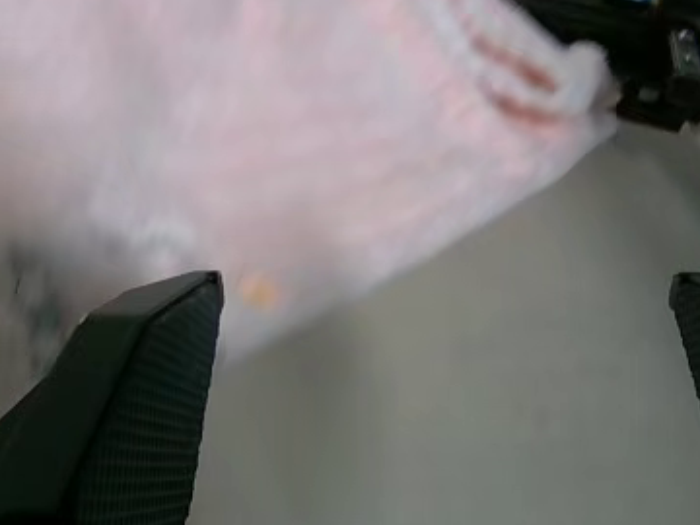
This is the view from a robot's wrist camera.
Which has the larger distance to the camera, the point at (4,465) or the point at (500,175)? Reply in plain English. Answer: The point at (500,175) is farther.
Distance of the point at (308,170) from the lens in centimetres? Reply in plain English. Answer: Estimated at 21.8 cm.
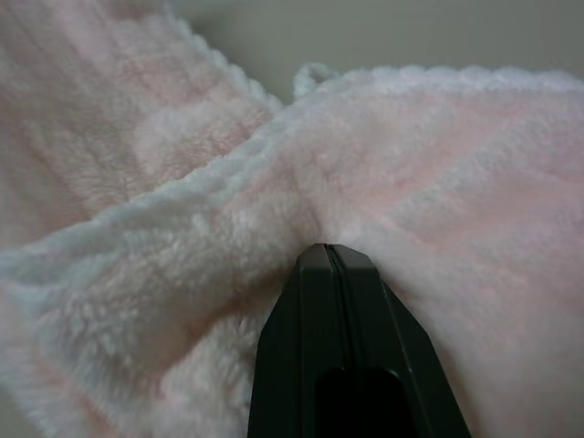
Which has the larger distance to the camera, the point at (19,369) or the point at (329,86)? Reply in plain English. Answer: The point at (329,86) is farther.
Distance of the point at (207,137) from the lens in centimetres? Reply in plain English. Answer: Estimated at 10.6 cm.
